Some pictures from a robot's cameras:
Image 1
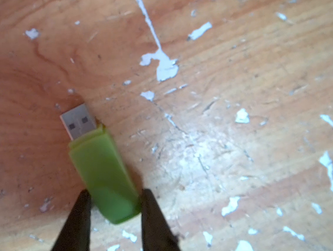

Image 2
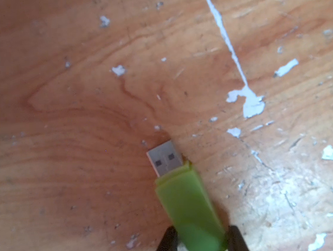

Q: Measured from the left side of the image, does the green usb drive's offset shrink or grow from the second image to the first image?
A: Shrink.
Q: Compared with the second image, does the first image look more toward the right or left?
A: Right.
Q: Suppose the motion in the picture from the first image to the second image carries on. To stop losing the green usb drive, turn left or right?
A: Right.
